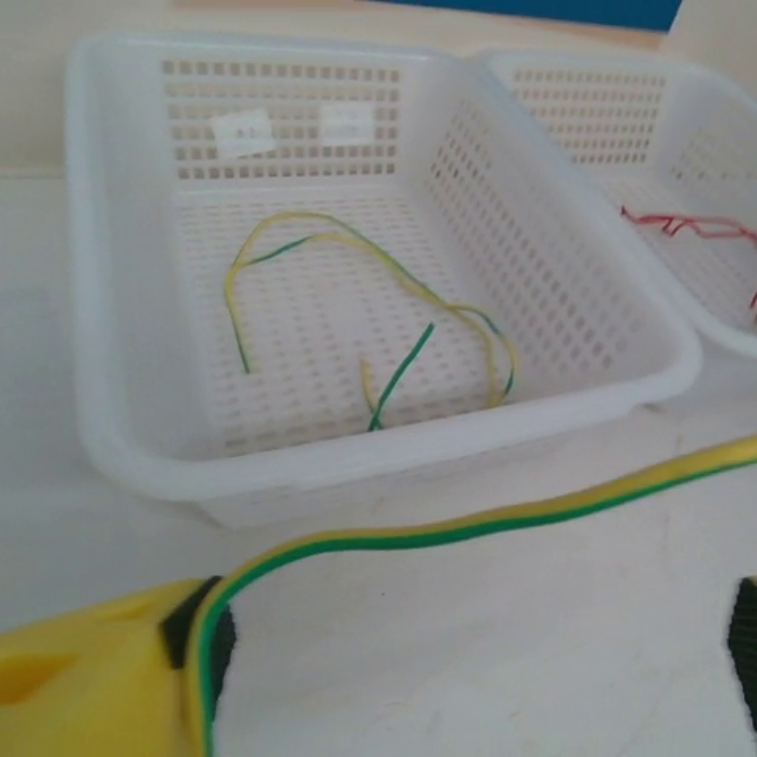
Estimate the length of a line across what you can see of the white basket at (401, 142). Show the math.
Actual size ≈ 25.9 cm
Edge pixels: (74, 284), (629, 259)
Apparent size = √((629 - 74)² + (284 - 259)²) = 556 px
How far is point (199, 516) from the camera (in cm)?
29.6
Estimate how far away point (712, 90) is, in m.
0.570
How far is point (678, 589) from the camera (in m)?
0.326
